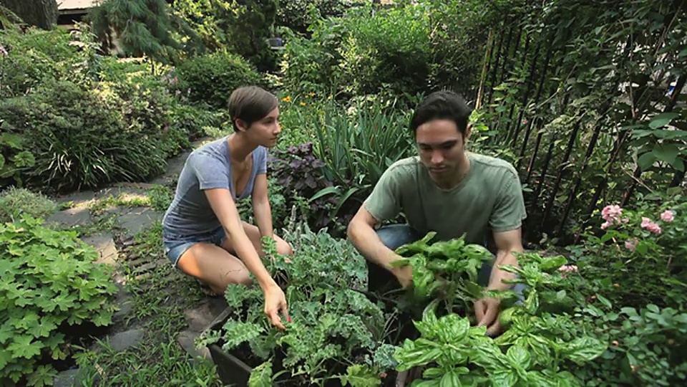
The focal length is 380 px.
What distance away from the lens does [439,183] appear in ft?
5.56

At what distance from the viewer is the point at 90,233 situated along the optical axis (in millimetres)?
2977

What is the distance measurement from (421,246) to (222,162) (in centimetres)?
117

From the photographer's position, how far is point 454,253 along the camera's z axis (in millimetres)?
1106

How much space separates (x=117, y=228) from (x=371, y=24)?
3.96 meters

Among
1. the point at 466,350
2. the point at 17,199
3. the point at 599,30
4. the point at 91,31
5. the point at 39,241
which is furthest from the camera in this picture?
the point at 91,31

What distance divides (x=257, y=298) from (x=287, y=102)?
4667mm

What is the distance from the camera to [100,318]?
1.92 m

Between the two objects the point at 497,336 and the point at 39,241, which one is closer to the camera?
the point at 497,336

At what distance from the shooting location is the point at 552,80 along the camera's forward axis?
7.99ft

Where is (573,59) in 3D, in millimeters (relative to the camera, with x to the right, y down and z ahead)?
(1223, -713, 2010)

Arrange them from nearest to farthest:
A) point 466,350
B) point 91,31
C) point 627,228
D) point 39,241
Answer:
point 466,350, point 627,228, point 39,241, point 91,31

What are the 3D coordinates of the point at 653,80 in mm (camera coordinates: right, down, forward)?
(1327, -483, 1621)

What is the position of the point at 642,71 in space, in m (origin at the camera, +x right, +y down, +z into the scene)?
(1.27, -0.52, 1.60)

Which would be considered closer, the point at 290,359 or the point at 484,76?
the point at 290,359

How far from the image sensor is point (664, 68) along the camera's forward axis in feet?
4.98

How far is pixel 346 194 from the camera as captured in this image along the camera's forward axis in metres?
2.63

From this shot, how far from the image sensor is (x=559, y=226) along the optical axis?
2307mm

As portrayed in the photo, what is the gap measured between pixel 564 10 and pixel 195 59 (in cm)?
696

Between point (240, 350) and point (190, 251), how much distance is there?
1.00m

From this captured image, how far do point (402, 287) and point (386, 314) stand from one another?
4.5 inches

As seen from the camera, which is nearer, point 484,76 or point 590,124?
point 590,124

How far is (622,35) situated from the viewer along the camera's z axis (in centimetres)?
164
